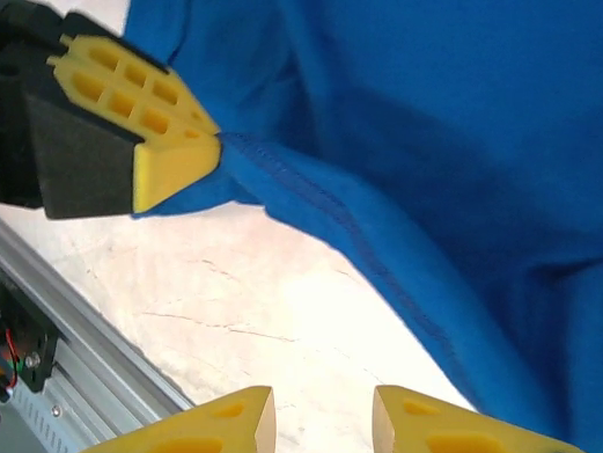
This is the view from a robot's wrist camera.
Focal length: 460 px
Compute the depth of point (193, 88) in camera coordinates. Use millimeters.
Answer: 275 millimeters
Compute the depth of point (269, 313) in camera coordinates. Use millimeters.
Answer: 254 millimeters
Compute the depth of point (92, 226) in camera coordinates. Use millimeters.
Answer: 357 millimeters
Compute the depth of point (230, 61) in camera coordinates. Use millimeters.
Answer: 259 millimeters
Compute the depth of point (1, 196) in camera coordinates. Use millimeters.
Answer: 175 millimeters
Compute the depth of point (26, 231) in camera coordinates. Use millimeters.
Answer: 423 millimeters
